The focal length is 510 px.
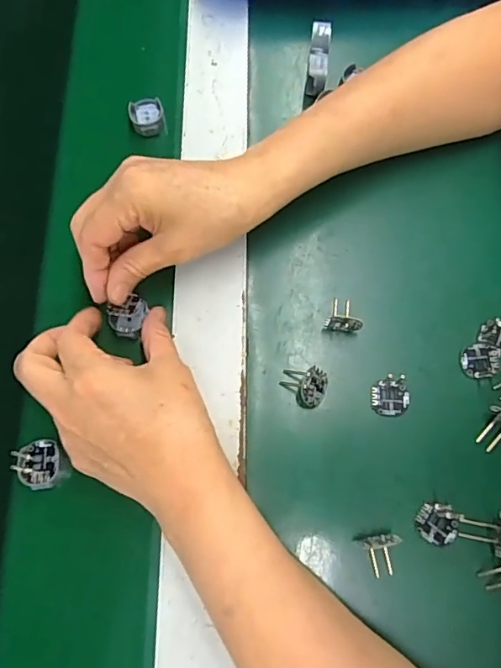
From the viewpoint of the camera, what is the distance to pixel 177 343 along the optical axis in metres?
0.336

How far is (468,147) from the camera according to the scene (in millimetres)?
372

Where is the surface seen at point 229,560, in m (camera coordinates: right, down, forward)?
(-0.010, 0.112, 0.258)

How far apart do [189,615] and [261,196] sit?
243 millimetres

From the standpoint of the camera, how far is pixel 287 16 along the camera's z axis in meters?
0.421

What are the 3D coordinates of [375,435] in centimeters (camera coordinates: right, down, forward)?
(7.8, 6.3, 32.0)

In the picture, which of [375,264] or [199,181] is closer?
[199,181]

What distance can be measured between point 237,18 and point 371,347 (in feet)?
0.943

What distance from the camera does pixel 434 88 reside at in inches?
12.64

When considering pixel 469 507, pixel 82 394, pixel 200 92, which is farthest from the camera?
pixel 200 92

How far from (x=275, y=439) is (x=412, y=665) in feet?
0.446

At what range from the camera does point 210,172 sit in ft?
0.986

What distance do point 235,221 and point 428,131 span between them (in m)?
0.154

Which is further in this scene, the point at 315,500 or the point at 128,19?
the point at 128,19

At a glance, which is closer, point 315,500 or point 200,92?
point 315,500

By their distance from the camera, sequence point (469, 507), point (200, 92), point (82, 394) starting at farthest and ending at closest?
point (200, 92)
point (469, 507)
point (82, 394)

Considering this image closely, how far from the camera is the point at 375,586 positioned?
299 mm

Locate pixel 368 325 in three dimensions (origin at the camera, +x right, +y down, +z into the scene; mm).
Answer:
(79, -6, 341)

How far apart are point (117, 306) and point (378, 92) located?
21.6cm

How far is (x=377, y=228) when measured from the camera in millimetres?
357

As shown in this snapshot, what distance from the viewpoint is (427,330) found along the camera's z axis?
1.115 ft

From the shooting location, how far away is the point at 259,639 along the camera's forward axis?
0.801 feet

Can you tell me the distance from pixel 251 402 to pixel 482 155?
25.2 centimetres
